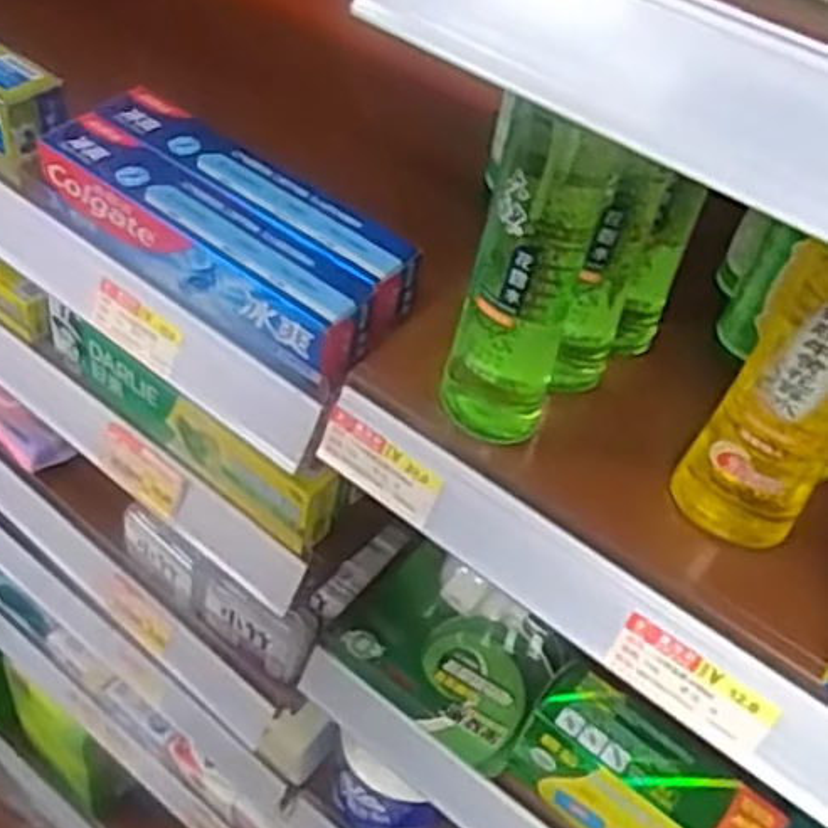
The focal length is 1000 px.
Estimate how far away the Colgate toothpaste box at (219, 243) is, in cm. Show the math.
Edge pixels: (42, 135), (358, 360)
True size ≈ 20.4 cm
Size in the image = √((358 - 42)² + (360 - 135)²) = 388 px
Distance from the camera = focal length · true size / size in the image = 1000 · 20.4 / 388 = 52.6 cm
